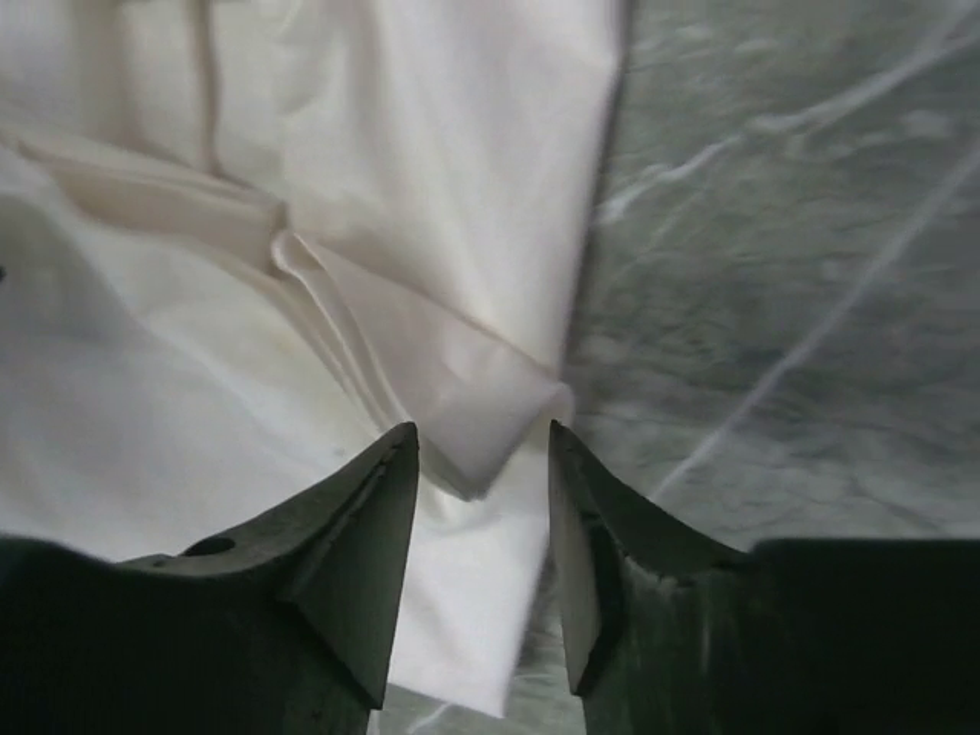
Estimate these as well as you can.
From the wrist camera view, is the cloth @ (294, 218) on the gripper's left side? Return a boolean. -> true
For this image, determine the depth of the cloth. No need to be exact. -> ~164 millimeters
